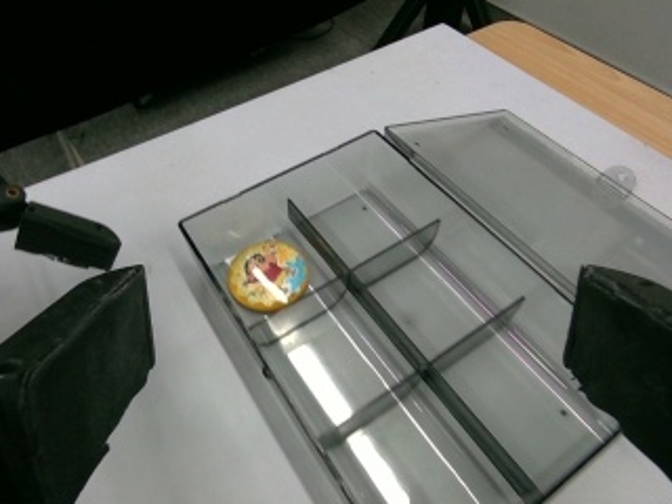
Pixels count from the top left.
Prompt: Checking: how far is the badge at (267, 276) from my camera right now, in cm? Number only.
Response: 24.5

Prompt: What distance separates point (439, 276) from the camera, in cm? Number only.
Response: 25.0

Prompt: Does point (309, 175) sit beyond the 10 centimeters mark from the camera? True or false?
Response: true

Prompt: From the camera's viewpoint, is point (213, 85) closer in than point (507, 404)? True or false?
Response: false

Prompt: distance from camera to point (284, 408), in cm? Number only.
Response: 21.2

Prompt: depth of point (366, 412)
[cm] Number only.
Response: 20.6

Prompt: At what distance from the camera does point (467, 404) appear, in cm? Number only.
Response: 21.0

